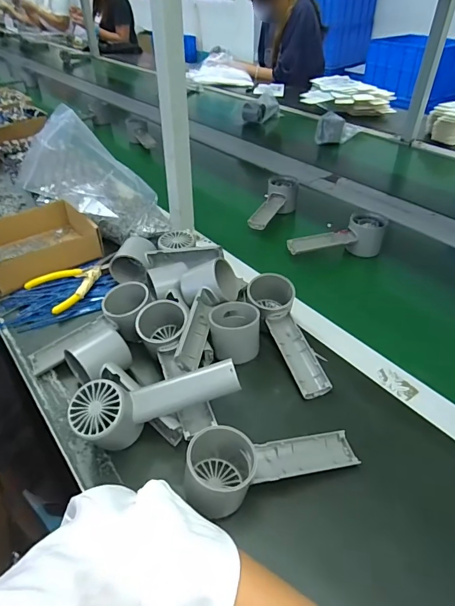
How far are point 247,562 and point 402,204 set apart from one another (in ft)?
2.32

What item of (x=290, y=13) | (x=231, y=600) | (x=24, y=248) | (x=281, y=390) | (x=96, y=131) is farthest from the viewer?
(x=290, y=13)

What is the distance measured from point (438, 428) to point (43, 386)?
425mm

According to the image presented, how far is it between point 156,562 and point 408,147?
116.0cm

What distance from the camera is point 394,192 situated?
1212 millimetres

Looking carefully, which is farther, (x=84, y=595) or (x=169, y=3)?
(x=169, y=3)

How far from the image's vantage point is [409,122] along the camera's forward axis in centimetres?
103.3

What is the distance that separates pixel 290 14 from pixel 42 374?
189.9 cm

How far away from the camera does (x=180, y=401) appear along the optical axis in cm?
37.6

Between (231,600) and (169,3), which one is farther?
(169,3)

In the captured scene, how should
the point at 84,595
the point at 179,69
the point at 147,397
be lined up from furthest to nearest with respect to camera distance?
the point at 179,69
the point at 147,397
the point at 84,595

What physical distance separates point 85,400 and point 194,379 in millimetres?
101

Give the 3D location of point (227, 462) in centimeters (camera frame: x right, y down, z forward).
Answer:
(0.0, 14.9, 37.3)

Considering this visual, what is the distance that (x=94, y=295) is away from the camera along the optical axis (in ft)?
1.85

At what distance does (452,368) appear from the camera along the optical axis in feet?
3.34

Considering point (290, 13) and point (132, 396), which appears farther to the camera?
point (290, 13)

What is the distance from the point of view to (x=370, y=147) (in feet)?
3.71

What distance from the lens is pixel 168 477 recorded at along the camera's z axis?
1.218 feet

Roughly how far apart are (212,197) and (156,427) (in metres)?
0.62

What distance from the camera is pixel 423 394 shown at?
0.43m

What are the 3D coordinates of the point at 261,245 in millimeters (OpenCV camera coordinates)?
(66, -111, 772)

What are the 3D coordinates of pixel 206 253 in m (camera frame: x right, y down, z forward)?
(-0.028, -0.067, 0.547)

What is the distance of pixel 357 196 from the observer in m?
0.82
